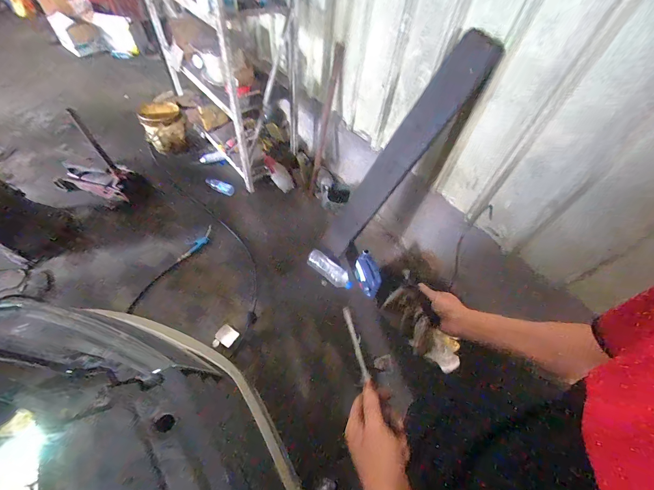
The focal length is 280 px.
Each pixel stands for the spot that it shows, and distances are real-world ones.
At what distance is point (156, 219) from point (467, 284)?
1897 mm

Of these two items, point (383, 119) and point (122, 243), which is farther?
point (122, 243)

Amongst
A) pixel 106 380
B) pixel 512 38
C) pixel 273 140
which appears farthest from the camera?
pixel 273 140

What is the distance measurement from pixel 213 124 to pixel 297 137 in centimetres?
64.8

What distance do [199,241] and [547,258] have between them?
1.825 meters

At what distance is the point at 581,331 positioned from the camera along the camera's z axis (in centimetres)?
43.3

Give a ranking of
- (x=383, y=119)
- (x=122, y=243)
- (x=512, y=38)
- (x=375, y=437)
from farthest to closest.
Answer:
(x=122, y=243) → (x=383, y=119) → (x=512, y=38) → (x=375, y=437)

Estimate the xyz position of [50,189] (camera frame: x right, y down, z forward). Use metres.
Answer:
(-1.828, -0.371, 1.875)

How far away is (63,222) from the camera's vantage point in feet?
5.096

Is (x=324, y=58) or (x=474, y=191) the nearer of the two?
(x=474, y=191)

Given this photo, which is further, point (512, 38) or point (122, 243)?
point (122, 243)

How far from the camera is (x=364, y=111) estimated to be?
1.564 m

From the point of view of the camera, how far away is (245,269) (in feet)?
5.737

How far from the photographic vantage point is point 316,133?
6.738 ft

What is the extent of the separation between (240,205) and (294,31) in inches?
41.73

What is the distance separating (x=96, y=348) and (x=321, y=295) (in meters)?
1.118

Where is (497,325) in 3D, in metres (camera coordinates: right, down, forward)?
(0.316, 0.149, 0.523)

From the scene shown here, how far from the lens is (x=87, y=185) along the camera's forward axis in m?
1.884

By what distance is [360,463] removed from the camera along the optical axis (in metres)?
0.337

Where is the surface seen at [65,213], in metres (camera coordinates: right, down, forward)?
(-1.440, -0.177, 1.563)

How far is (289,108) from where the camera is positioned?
1.970 meters

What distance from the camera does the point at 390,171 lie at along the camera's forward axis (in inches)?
59.05
